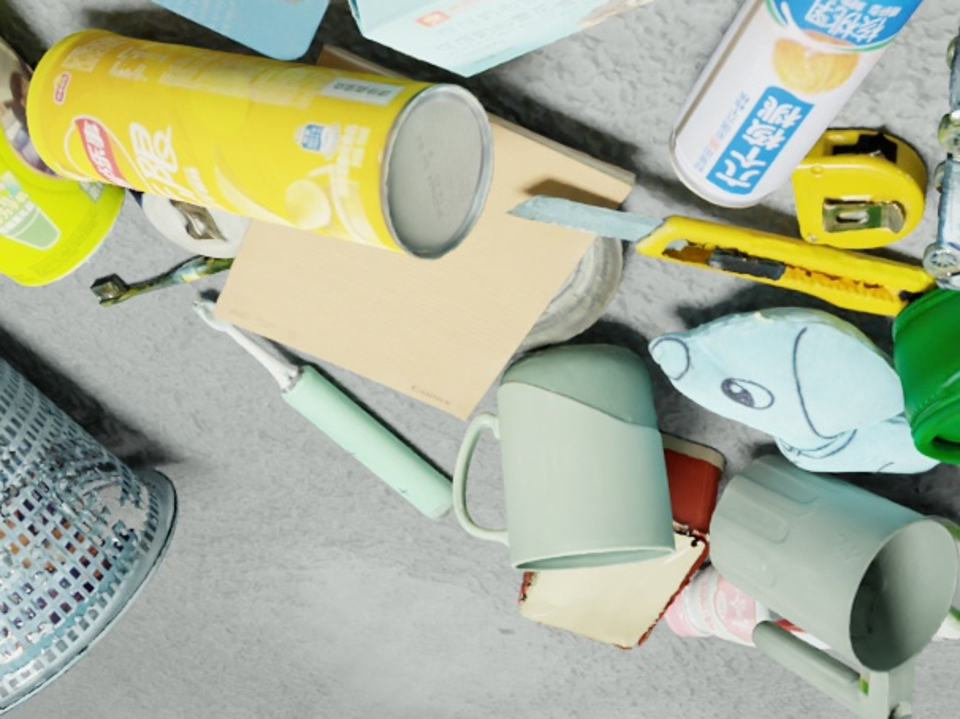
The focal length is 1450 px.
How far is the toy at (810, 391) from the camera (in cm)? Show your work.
Edges: (700, 325), (933, 468)
Real size across the view ≈ 13.6 cm
Size in the image = √((933 - 700)² + (468 - 325)²) = 273 px
Depth = focal length · real size / size in the image = 1450 · 13.6 / 273 = 72.2 cm
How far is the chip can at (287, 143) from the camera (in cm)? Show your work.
Edges: (30, 81), (490, 182)
Real size across the view ≈ 20.1 cm
Size in the image = √((490 - 30)² + (182 - 81)²) = 471 px
Depth = focal length · real size / size in the image = 1450 · 20.1 / 471 = 61.9 cm
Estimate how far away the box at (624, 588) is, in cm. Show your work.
Edges: (542, 624), (719, 451)
Real size across the view ≈ 14.9 cm
Size in the image = √((719 - 542)² + (624 - 451)²) = 248 px
Depth = focal length · real size / size in the image = 1450 · 14.9 / 248 = 87.1 cm
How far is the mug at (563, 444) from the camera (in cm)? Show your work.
Edges: (563, 346), (563, 569)
Real size across the view ≈ 11.7 cm
Size in the image = 569 - 346 = 223 px
Depth = focal length · real size / size in the image = 1450 · 11.7 / 223 = 76.1 cm
